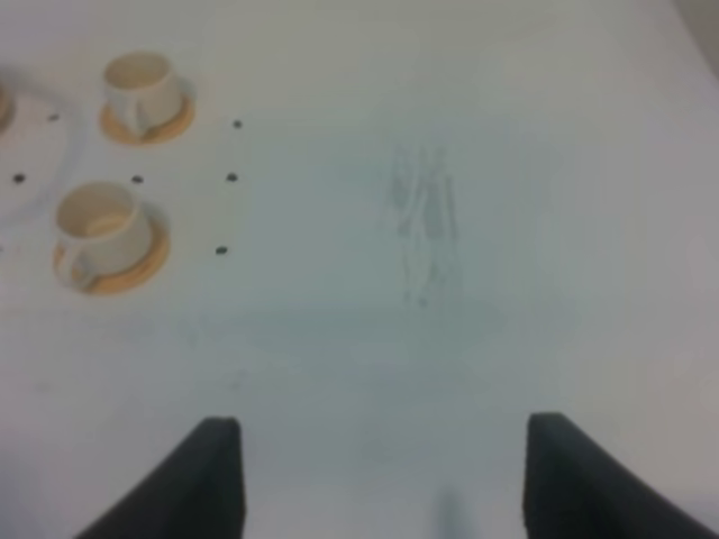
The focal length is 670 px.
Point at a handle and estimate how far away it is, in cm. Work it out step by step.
Location: (71, 263)
Opposite edges: (64, 252), (83, 288)
Size in pixels = √((83 − 64)² + (288 − 252)²) = 41 px
True size ≈ 2.6 cm
Distance from the camera = focal length × true size ÷ size in pixels = 670 × 2.6 ÷ 41 = 42.5 cm
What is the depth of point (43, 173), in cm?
51.3
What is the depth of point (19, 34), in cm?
63.5
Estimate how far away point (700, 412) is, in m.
0.382
